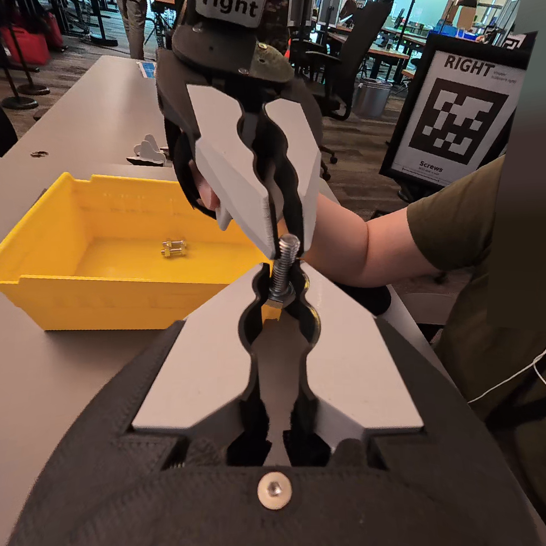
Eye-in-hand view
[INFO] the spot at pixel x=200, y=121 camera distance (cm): 14.3
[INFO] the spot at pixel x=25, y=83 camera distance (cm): 306.8
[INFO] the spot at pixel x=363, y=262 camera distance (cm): 42.5
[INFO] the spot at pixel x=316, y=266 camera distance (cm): 43.4
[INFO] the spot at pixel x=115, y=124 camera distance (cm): 92.4
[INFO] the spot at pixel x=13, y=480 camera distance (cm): 24.5
